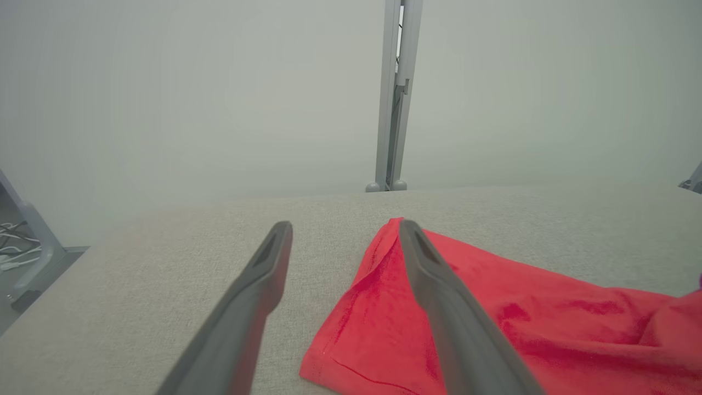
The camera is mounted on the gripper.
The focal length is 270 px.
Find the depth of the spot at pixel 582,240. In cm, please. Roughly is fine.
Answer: Approx. 33 cm
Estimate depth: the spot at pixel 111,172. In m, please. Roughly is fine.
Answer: Approx. 0.68 m
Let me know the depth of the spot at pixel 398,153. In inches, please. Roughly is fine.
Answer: Approx. 28 in
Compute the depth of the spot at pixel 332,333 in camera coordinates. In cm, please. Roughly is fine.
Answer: Approx. 22 cm
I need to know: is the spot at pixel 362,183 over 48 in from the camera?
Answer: No
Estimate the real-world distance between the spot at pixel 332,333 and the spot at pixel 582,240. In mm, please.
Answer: Approx. 327 mm
